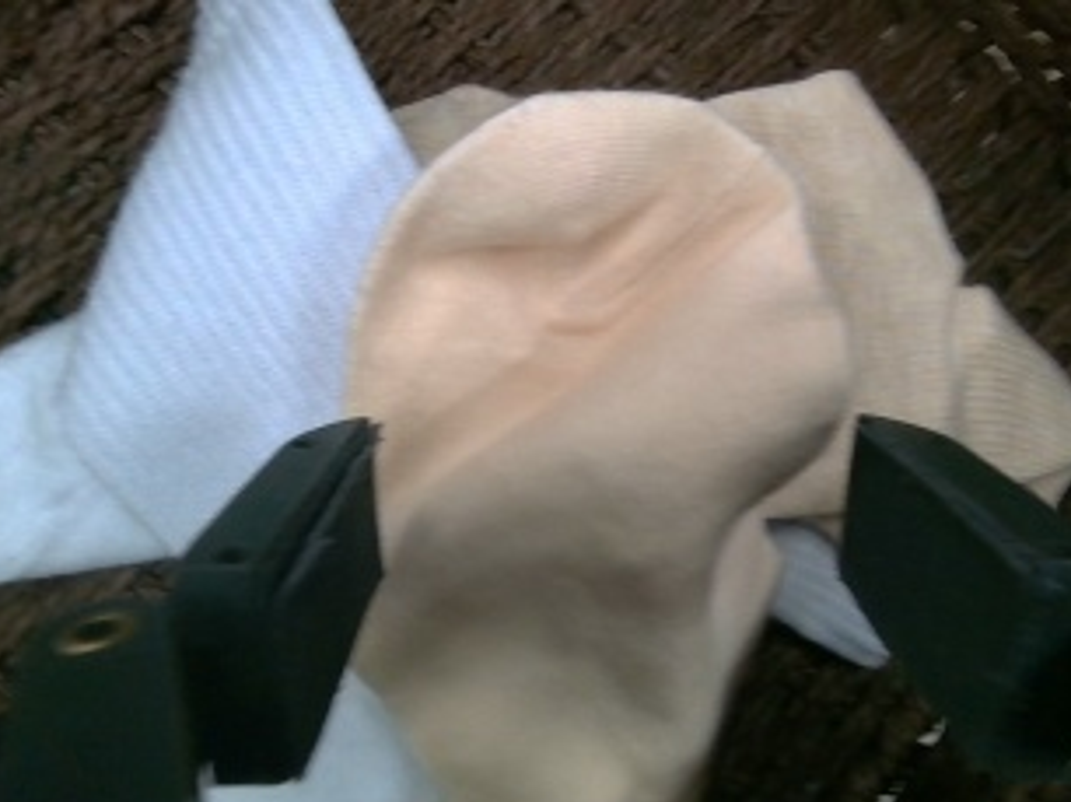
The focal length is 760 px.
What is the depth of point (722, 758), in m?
0.15
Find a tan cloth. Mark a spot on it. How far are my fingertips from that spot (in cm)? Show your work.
Where the fingertips would meet: pixel (604, 471), depth ~ 11.4 cm
Tan cloth: pixel (614, 379), depth ~ 10.6 cm
Ahead = object depth - fingertip depth = 10.6 - 11.4 = -0.8 cm
Right of the fingertips ~ 0.1 cm
Down from the fingertips ~ -1.3 cm
Total distance = sqrt(ahead**2 + right**2 + down**2) = sqrt((-0.8)**2 + 0.1**2 + (-1.3)**2) = 1.5 cm
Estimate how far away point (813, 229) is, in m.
0.14
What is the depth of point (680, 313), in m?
0.11
